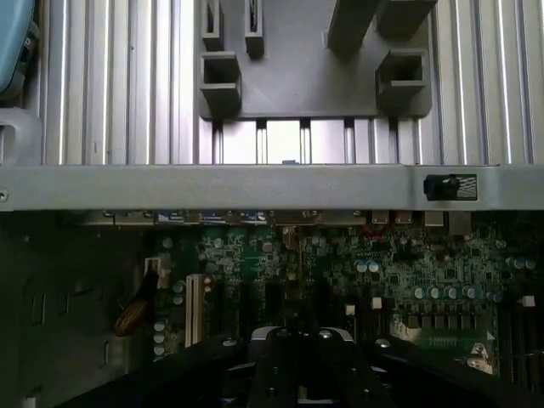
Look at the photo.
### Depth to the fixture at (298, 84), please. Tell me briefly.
297mm from the camera.

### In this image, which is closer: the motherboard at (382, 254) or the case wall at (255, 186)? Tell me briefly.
It looks like the case wall is nearer.

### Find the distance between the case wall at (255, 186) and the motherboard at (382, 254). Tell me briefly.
I'd say 181mm.

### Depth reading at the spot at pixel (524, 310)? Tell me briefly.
Close to 258mm.

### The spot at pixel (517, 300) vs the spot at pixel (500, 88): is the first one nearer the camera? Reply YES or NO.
YES.

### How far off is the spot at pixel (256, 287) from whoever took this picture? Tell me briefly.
269mm, roughly.

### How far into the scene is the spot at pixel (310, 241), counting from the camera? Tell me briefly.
Its depth is about 271mm.

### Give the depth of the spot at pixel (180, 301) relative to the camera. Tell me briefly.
264mm, roughly.

